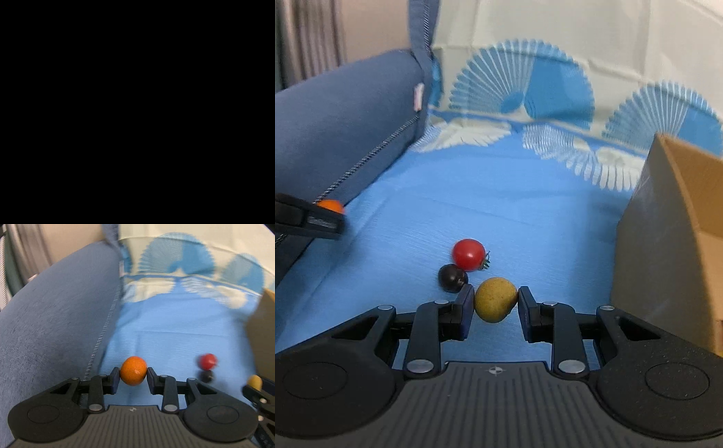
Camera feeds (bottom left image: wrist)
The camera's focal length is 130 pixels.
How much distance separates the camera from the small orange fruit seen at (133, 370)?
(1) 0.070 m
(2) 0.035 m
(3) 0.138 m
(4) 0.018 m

(3)

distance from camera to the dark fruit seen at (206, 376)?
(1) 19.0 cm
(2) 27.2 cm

(1)

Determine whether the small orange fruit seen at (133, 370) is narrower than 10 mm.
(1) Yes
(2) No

(2)

